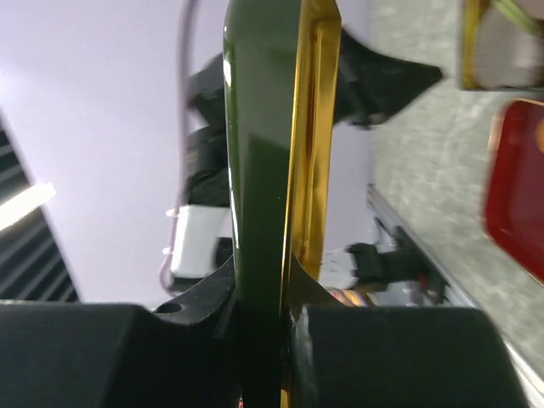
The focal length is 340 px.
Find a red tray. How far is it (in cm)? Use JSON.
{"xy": [514, 200], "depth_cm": 36.5}
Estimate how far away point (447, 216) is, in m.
0.523
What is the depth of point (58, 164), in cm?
81.8
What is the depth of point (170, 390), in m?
0.042
